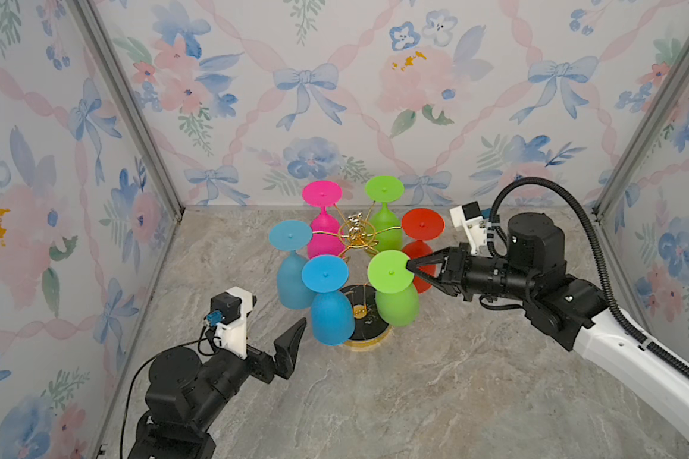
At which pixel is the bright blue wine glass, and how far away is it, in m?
(332, 313), 0.774 m
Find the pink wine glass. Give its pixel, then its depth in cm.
(326, 236), 77.6 cm
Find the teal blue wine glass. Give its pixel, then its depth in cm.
(291, 236), 77.2 cm
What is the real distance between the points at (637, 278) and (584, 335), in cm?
73.8
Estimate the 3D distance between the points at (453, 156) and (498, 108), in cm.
16.4
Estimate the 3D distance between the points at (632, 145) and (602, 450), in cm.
71.8
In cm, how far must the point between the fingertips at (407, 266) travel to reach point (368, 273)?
6.4
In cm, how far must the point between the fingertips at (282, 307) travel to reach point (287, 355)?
10.1
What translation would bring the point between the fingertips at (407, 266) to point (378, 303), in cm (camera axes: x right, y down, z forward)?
-4.4, 7.0, 9.5
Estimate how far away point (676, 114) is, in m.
0.987
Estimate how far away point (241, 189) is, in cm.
122.3
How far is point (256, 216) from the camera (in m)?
1.215
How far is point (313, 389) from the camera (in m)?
0.914
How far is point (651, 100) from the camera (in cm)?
101.0
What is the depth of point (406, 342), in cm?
98.2
